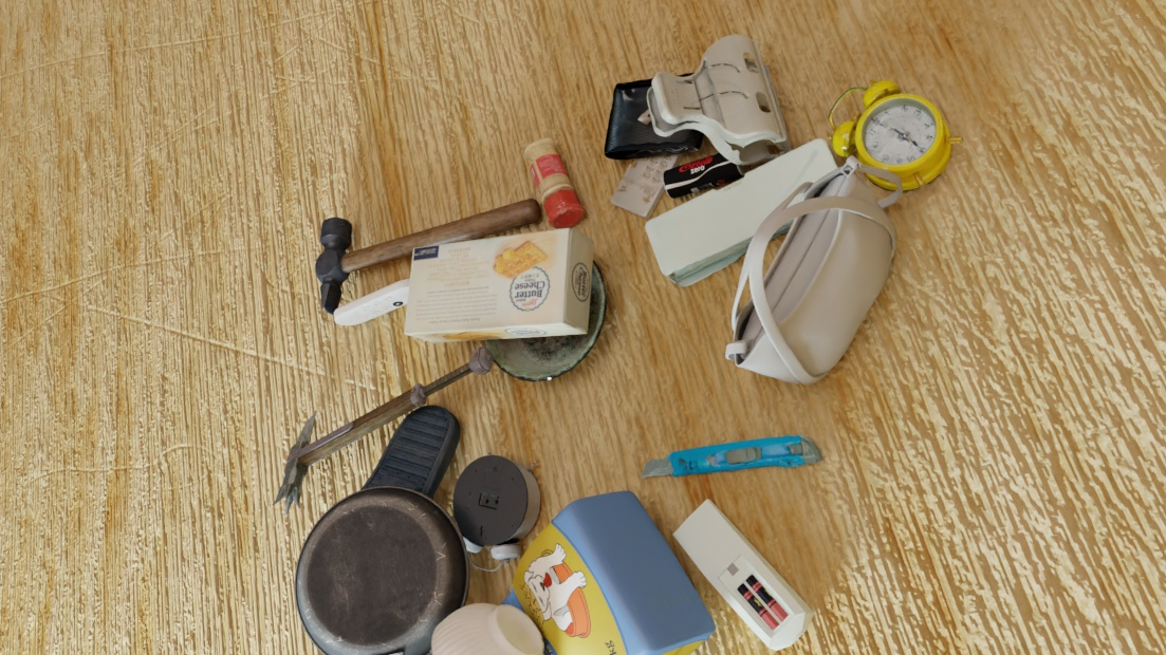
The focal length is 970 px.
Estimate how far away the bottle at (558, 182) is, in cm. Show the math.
Endpoints: (534, 140), (573, 227)
Actual size: about 10.8 cm
Apparent size = sqrt((573 - 534)^2 + (227 - 140)^2) = 95 px
Depth = focal length * actual size / apparent size = 970 * 10.8 / 95 = 110.3 cm
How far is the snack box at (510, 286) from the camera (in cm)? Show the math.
Endpoints: (408, 290), (591, 281)
Actual size: about 19.9 cm
Apparent size = sqrt((591 - 408)^2 + (290 - 281)^2) = 183 px
Depth = focal length * actual size / apparent size = 970 * 19.9 / 183 = 105.5 cm
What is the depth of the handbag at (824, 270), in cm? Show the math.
Endpoints: (857, 159), (766, 377)
Actual size: about 20.2 cm
Apparent size = sqrt((857 - 766)^2 + (377 - 159)^2) = 236 px
Depth = focal length * actual size / apparent size = 970 * 20.2 / 236 = 83.0 cm
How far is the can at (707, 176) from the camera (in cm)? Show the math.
Endpoints: (664, 186), (738, 165)
Actual size: about 8.0 cm
Apparent size = sqrt((738 - 664)^2 + (186 - 165)^2) = 77 px
Depth = focal length * actual size / apparent size = 970 * 8.0 / 77 = 100.8 cm
